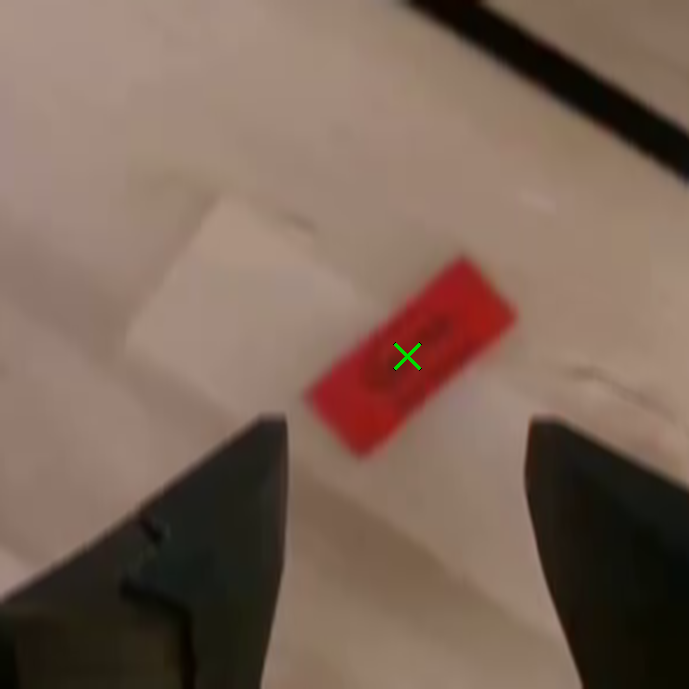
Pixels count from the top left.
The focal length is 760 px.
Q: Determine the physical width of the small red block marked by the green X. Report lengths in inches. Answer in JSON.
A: {"value_in": 0.7}
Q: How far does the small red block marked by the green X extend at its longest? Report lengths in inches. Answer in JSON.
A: {"value_in": 2.0}
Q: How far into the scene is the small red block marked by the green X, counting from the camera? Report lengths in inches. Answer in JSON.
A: {"value_in": 6.7}
